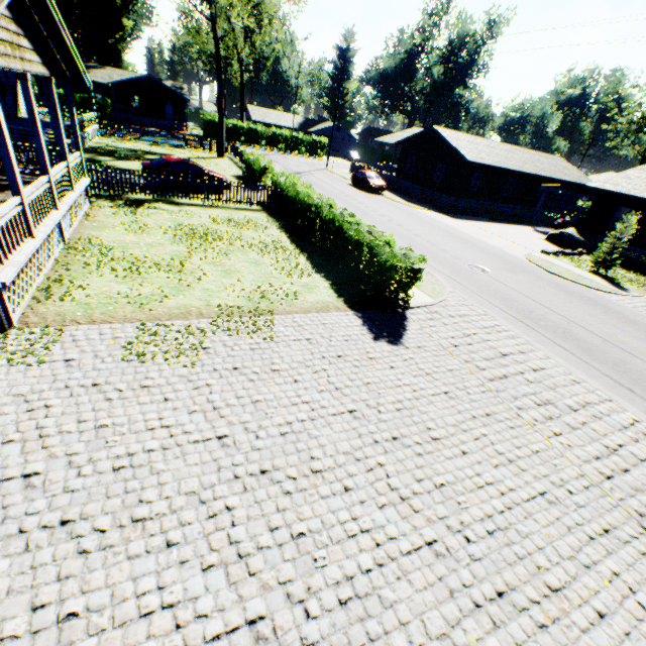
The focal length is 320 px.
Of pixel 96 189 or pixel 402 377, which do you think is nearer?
pixel 402 377

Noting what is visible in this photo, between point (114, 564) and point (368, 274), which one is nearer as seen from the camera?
point (114, 564)

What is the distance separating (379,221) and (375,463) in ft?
61.9

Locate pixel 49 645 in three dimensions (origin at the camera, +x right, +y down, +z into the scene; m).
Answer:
(-2.63, 3.11, 3.12)

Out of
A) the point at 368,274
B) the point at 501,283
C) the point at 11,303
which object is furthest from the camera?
the point at 501,283

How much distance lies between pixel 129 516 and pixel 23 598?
1.08 metres

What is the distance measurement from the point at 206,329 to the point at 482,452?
658 cm

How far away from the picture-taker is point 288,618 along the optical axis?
360 cm

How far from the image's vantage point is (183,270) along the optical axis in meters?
10.3

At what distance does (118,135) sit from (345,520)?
135 ft

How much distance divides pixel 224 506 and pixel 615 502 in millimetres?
6681

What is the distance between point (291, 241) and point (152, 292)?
7.30 m

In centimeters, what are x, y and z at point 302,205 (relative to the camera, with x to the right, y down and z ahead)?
(-104, -588, 1616)

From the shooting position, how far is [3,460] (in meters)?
4.48

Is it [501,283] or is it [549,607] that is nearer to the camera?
[549,607]

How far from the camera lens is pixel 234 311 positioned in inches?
348

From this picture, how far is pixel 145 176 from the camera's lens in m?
16.1

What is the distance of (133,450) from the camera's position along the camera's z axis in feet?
16.2

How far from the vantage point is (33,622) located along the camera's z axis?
3229mm

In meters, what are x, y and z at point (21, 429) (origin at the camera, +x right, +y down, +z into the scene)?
(-4.58, 1.62, 4.91)

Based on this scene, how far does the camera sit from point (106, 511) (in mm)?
4176

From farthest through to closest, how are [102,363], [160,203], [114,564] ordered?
[160,203] → [102,363] → [114,564]

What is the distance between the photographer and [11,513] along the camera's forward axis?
13.0ft
